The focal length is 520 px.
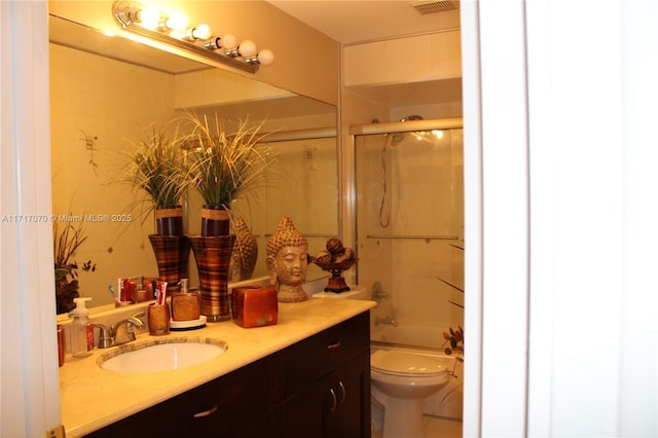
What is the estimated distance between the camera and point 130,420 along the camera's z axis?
124 cm

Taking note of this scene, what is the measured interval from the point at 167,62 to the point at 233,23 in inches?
20.1

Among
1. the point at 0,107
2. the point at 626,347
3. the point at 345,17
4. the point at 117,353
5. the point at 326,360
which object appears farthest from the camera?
the point at 345,17

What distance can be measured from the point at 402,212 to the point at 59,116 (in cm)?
249

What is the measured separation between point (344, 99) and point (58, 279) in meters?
2.29

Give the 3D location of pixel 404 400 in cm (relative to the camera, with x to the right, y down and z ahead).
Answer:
(42, 102, 294)

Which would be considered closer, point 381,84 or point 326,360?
point 326,360

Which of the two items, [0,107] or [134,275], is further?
[134,275]

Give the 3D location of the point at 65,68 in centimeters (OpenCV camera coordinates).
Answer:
(-85, -48, 168)

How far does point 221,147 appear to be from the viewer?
2.03 metres

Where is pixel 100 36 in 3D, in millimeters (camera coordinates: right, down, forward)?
(-779, -622, 1782)

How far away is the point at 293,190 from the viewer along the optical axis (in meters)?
3.00

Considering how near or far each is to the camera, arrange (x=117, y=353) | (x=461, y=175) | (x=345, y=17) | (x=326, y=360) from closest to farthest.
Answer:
(x=117, y=353) < (x=326, y=360) < (x=345, y=17) < (x=461, y=175)

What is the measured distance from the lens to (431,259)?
12.0 feet

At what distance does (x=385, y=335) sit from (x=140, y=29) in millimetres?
2545

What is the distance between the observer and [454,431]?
316 centimetres

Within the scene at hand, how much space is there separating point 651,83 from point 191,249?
1.92 metres

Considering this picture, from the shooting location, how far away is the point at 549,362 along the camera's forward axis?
15.7 inches

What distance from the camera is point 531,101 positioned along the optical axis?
1.29ft

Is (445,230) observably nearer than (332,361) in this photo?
No

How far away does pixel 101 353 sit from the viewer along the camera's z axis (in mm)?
1635

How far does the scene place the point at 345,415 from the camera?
2305 millimetres

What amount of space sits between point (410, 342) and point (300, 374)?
1866 millimetres
